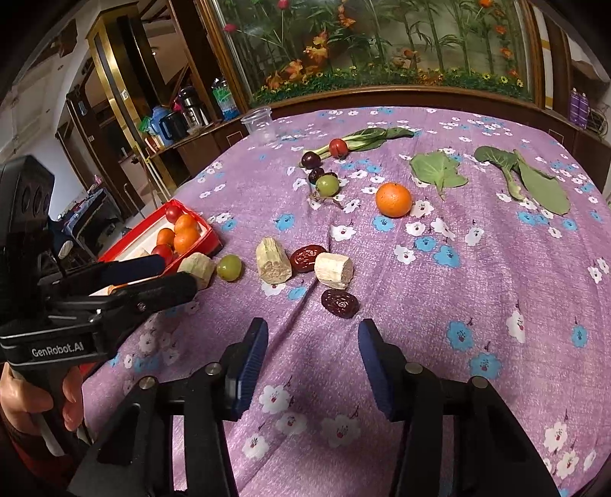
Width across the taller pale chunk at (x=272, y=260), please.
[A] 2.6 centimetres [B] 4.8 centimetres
[A] 2.6 centimetres

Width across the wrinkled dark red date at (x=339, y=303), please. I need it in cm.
1.9 centimetres

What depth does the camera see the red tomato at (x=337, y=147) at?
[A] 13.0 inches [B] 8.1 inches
[A] 13.0 inches

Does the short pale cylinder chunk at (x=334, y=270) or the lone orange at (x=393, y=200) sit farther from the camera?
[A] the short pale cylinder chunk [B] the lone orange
[B] the lone orange

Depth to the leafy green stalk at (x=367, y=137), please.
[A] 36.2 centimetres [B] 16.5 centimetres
[A] 36.2 centimetres

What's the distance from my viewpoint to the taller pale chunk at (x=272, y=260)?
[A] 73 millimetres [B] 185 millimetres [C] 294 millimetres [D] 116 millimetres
[B] 185 millimetres

